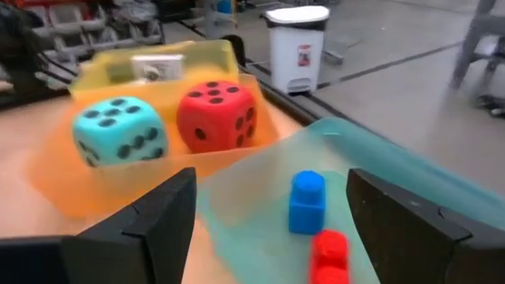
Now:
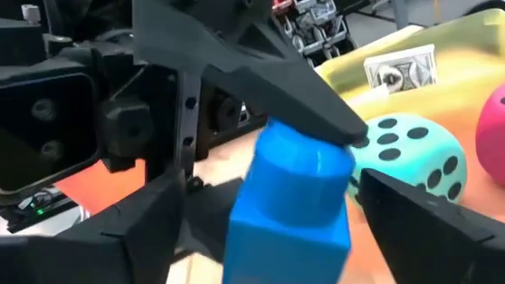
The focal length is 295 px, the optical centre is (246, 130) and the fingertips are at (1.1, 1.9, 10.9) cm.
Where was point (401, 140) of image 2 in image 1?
[120, 113]
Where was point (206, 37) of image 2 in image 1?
out of view
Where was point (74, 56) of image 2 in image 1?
out of view
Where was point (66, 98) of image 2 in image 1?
out of view
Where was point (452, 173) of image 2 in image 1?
[153, 140]
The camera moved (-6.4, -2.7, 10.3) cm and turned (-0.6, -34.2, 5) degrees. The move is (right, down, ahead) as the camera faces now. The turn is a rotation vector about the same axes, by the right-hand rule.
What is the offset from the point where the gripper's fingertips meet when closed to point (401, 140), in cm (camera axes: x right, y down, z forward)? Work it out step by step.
In image 1: (120, 113)
Lens distortion: small
With the camera's turn undone = (120, 113) rotated by (0.6, 34.2, -5) degrees = (302, 114)
Disparity in x = 302 - 401 = -99 px
Pixels from centre = 302 - 246 = 56 px
Depth = (focal length · move right - pixels from centre · move ahead) / disparity = (295 · (-6.4) - 56 · 10.3) / (-99) = (-1888 - 576.8) / (-99) = -2464.8 / (-99) = 24.9 cm
Right of the camera = (x - centre x) · depth / focal length = (401 - 246) · 24.9 / 295 = 13.1 cm
Down from the camera = (y - centre y) · depth / focal length = (140 - 130) · 24.9 / 295 = 0.8 cm
Offset = (right, down, depth) - fingertips = (13.1, 0.8, 24.9) - (1.1, 1.9, 10.9) = (12.0, -1.1, 14.0) cm
Between the fingers? no
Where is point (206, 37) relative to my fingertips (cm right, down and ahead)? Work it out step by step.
In image 1: out of view, so can't triangulate
Estimated depth ≈ 9.2 cm
Right of the camera = (x - centre x) · depth / focal length = (206 - 246) · 9.2 / 295 = -1.2 cm
Down from the camera = (y - centre y) · depth / focal length = (37 - 130) · 9.2 / 295 = -2.9 cm
Offset = (right, down, depth) - fingertips = (-1.2, -2.9, 9.2) - (1.1, 1.9, 10.9) = (-2.3, -4.8, -1.7) cm
Between the fingers? no
